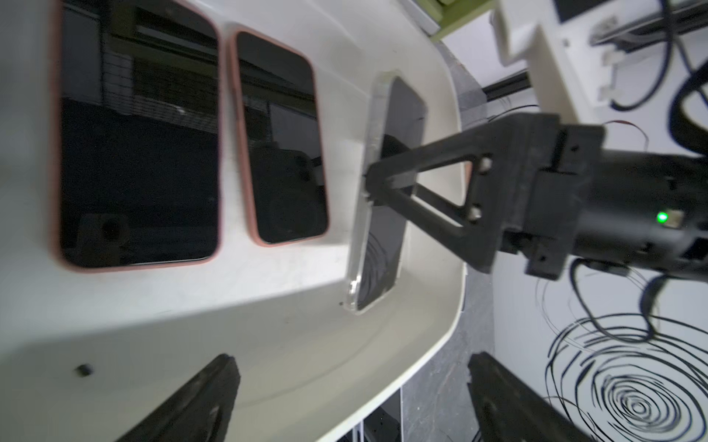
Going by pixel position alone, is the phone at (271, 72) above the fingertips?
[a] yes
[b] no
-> [a] yes
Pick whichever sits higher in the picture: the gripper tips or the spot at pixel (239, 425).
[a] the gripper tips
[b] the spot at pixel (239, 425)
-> [a] the gripper tips
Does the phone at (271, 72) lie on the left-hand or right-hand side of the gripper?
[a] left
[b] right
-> [a] left
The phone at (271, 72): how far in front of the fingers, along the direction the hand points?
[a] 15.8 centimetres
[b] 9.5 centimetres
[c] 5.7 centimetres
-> [a] 15.8 centimetres
